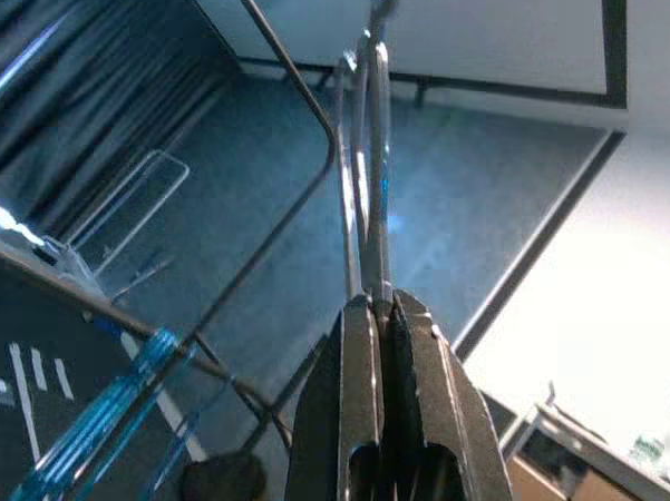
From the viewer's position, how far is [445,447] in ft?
0.209

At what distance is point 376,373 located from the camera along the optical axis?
0.251ft

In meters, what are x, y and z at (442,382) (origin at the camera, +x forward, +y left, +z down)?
(0.072, -0.017, 0.021)

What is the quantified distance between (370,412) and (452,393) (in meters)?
0.013

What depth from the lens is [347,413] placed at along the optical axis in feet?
0.227

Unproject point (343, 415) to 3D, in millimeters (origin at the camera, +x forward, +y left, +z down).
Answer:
(69, -1, 25)

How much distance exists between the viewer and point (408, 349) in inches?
3.11

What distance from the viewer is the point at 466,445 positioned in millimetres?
66

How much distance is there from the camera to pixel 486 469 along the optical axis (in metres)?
0.065

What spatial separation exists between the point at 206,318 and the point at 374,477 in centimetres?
86.6

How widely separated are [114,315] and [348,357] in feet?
1.842

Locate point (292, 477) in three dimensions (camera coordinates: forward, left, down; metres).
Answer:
(0.070, 0.006, 0.035)

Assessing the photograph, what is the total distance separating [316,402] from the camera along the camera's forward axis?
7.5 cm

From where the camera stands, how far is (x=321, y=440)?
6.9cm

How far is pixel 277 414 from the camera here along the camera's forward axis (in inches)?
31.68

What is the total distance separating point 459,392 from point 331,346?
0.078ft
